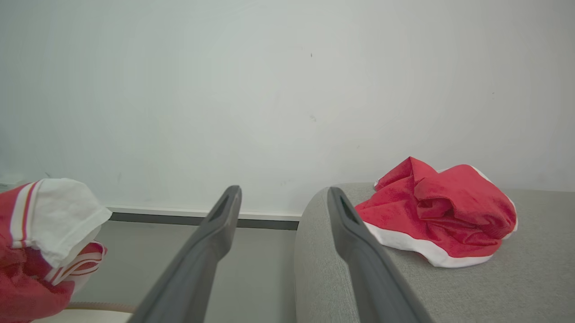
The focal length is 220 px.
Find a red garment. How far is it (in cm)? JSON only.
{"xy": [440, 214], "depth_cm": 27.7}
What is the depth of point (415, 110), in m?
0.64
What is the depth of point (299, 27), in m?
0.55
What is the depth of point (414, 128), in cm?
66.6
